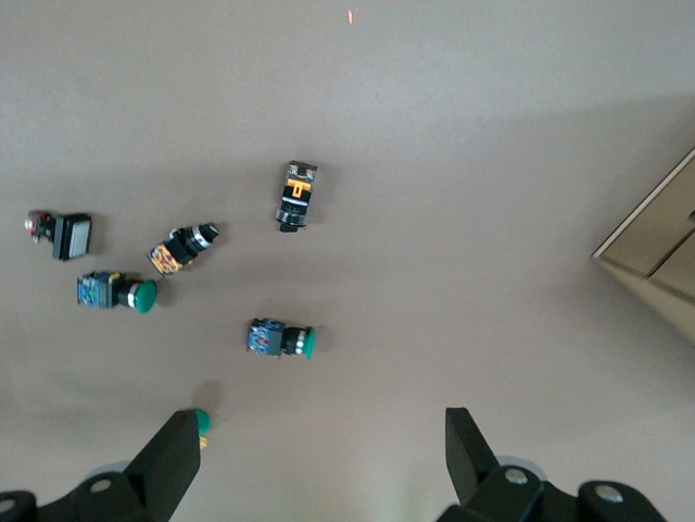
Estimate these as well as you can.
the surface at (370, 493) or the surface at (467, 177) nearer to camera the surface at (467, 177)
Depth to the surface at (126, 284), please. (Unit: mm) 486 millimeters
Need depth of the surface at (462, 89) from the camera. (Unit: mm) 444 millimeters
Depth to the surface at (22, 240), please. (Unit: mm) 482 millimeters
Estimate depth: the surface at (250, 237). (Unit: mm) 488 millimeters
